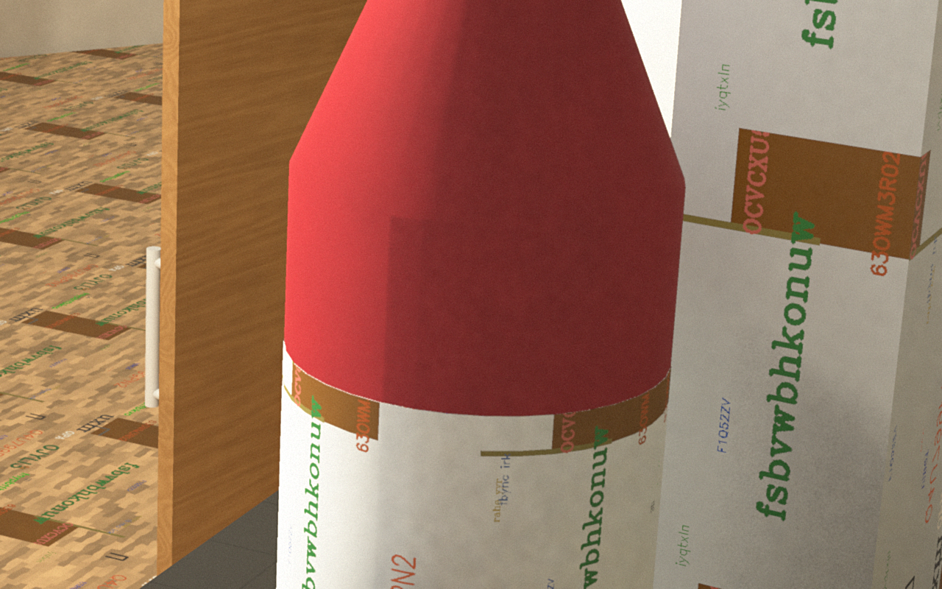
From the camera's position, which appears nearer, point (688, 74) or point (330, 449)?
point (330, 449)

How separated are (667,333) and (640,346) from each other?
12mm

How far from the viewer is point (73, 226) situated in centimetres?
318.6

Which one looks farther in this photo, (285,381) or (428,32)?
(285,381)

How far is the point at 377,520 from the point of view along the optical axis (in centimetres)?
43.2

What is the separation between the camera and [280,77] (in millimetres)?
1700

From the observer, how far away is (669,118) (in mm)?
853

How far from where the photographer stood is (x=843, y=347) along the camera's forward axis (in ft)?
1.553

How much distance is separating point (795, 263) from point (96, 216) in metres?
2.830

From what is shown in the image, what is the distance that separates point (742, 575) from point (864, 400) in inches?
1.95

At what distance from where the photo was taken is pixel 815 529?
487 mm

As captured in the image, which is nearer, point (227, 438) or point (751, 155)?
point (751, 155)

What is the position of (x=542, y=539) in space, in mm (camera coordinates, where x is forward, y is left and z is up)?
(432, -13, -45)

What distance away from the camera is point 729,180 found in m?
0.475

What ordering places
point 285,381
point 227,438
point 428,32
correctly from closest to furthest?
point 428,32, point 285,381, point 227,438

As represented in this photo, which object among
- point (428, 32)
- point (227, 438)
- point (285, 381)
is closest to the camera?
point (428, 32)

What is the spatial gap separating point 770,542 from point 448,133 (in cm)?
13.1

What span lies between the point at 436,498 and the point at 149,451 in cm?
202.4

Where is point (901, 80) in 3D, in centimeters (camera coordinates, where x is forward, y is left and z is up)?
(45.4, -8.4, 4.2)

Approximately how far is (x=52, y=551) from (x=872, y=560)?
5.794 ft

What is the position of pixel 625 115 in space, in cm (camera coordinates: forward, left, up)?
(42.4, -2.8, 3.3)

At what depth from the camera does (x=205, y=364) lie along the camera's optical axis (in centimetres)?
169.4

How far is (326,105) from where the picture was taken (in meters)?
0.434
